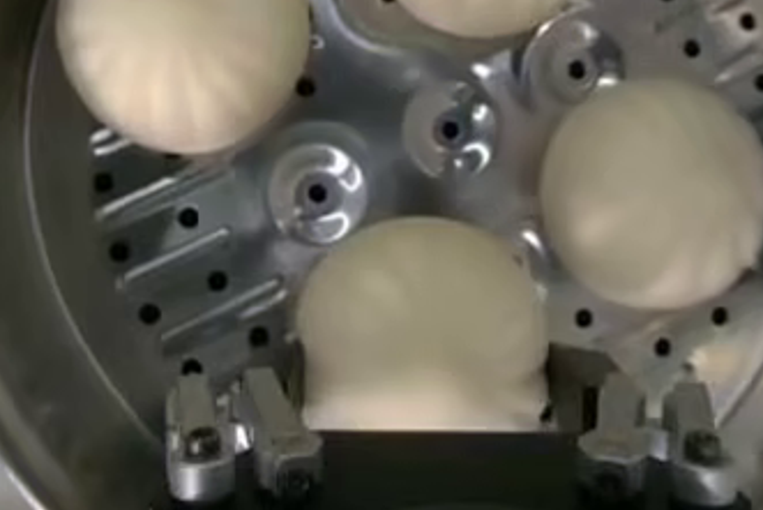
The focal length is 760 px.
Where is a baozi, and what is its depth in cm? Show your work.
Location: (418, 303)
Edge pixels: (296, 324), (545, 324)
Apparent span = 545 − 296 = 249 px
Real span ≈ 7.5 cm
Distance = focal length × real span / apparent span = 760 × 7.5 / 249 = 22.9 cm
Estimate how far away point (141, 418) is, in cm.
24.7
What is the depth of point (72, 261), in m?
0.25
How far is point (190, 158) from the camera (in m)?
0.26
